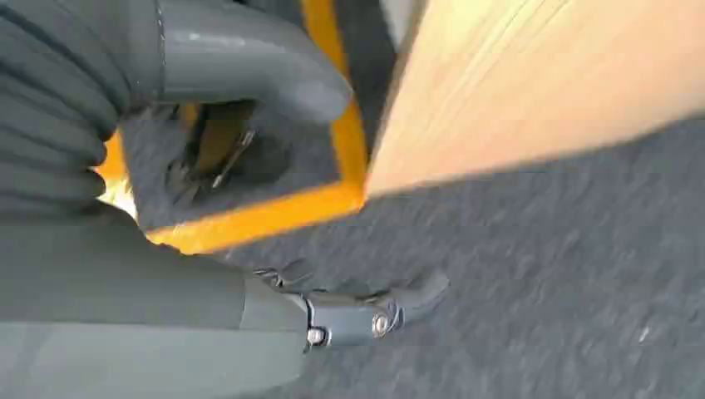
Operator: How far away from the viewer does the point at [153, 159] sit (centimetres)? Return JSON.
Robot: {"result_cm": 74.4}
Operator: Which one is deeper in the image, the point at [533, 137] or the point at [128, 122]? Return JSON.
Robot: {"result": "point at [128, 122]"}
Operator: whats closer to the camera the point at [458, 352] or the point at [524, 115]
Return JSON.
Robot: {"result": "point at [524, 115]"}
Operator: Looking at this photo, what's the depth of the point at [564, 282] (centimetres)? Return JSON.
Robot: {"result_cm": 75.0}
